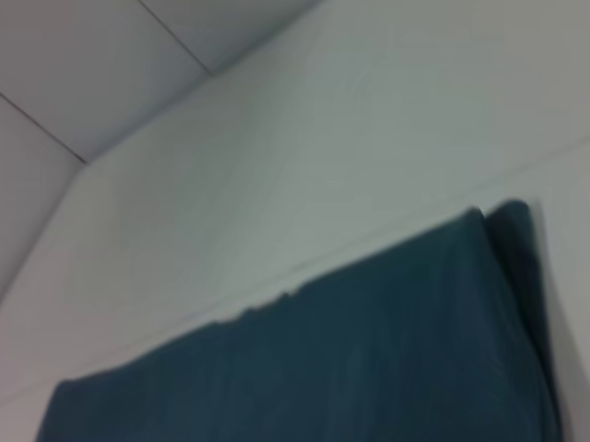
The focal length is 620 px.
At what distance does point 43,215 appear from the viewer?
1.22 metres

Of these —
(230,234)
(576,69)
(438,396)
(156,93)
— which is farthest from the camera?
(156,93)

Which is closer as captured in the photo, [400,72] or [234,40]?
[400,72]

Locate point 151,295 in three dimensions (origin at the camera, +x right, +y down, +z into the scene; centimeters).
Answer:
(-15.8, 8.3, 69.8)

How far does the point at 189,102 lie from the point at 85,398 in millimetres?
592

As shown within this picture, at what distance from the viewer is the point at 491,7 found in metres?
0.60

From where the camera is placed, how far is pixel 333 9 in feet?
2.97

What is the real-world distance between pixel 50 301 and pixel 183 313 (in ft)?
1.25

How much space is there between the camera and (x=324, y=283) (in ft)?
1.61

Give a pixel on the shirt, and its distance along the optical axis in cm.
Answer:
(337, 377), 41.4 cm

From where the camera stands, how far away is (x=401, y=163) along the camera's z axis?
532 mm

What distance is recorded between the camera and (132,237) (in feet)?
2.82

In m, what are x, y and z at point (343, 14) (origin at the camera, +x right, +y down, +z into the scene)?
(0.067, -0.285, 0.864)

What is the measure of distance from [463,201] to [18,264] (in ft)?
3.10

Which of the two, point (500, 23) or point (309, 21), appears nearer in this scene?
point (500, 23)

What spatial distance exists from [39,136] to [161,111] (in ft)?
0.89

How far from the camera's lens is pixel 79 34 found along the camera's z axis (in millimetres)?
1091

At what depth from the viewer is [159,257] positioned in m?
0.75
